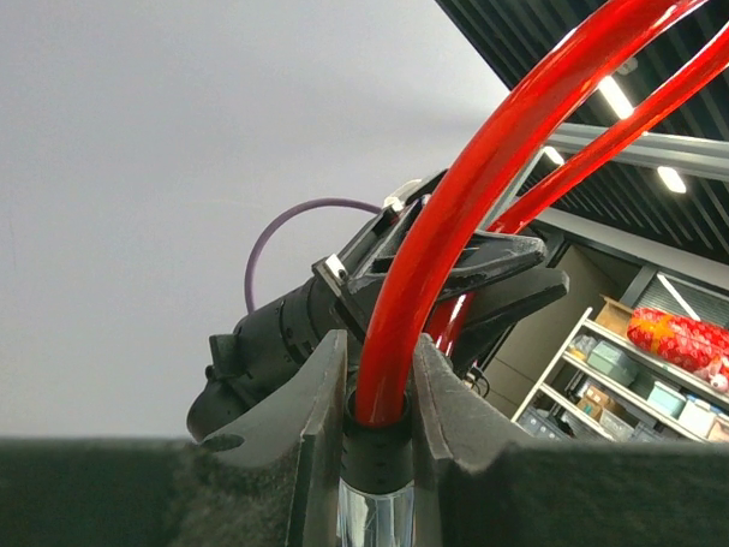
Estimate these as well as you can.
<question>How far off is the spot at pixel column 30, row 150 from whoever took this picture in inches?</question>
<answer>21</answer>
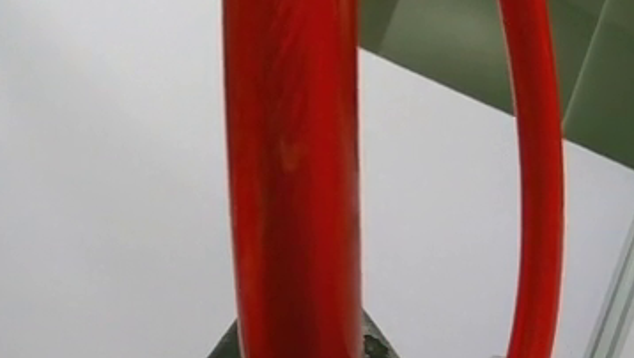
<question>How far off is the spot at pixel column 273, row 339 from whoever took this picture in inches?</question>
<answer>4</answer>
